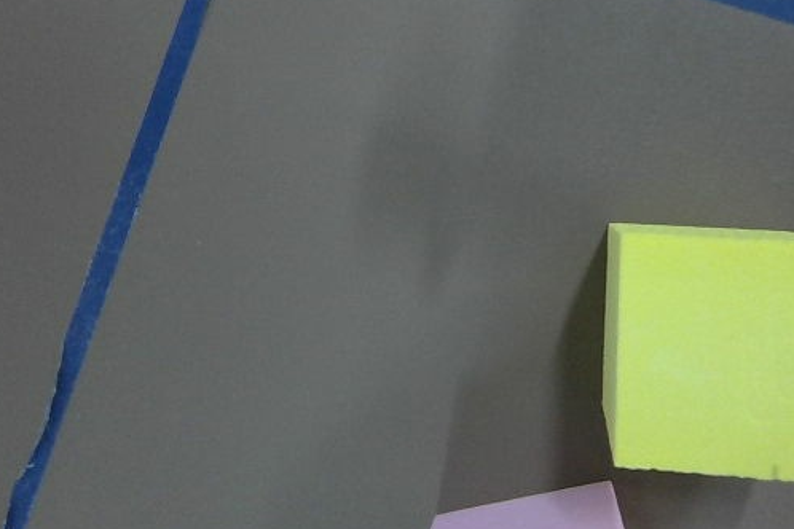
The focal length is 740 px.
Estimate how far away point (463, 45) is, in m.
0.265
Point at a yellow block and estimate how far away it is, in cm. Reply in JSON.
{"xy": [731, 325], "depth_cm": 19.3}
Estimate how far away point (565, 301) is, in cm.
25.7
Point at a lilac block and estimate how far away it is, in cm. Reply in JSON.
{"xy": [571, 518], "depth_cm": 24.8}
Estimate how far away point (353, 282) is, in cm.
26.5
